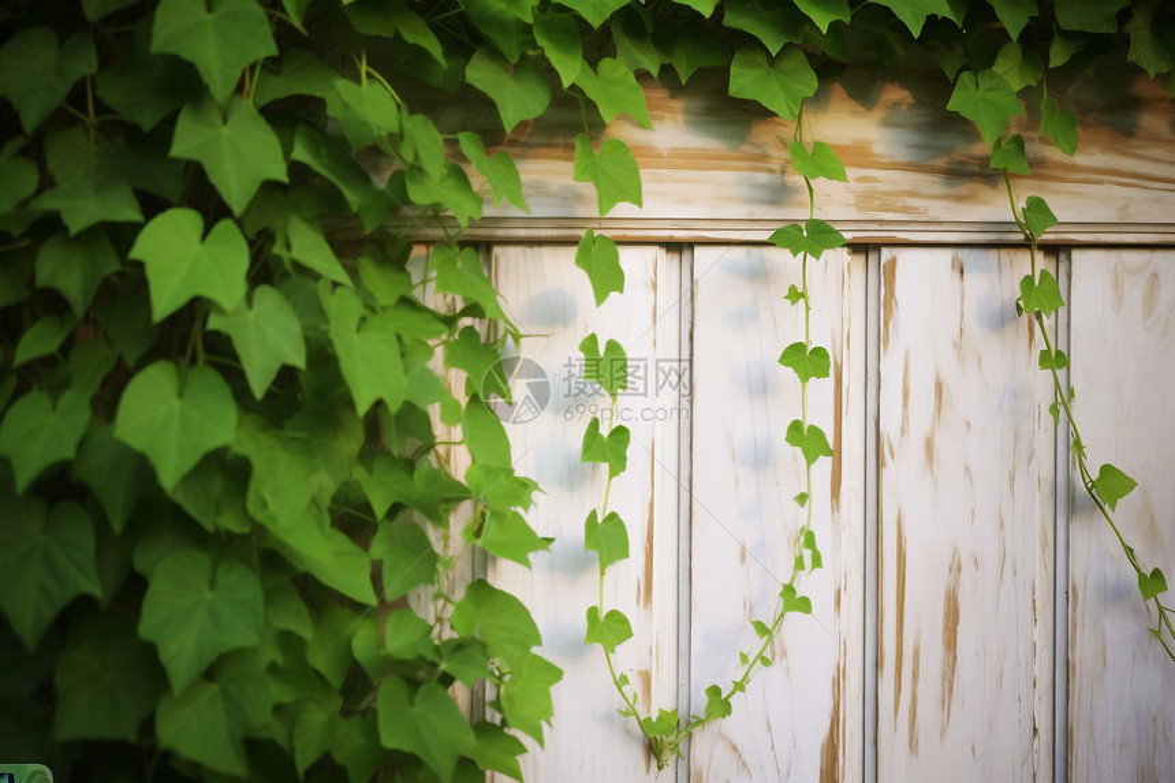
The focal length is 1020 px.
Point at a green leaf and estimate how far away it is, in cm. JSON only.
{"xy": [200, 612], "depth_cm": 72.9}
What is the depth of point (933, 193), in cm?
94.8
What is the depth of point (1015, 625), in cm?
96.5
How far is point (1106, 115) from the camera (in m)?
0.956
